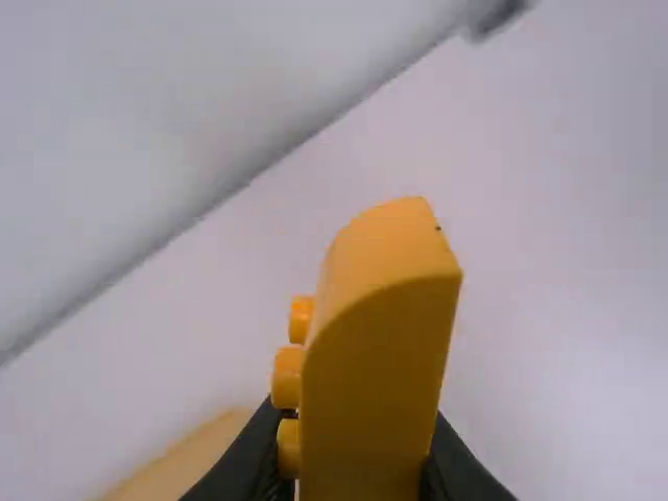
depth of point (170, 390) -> 33 centimetres
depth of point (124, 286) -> 40 centimetres
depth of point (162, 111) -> 33 centimetres
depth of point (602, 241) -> 27 centimetres
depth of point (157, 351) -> 35 centimetres
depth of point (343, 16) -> 34 centimetres
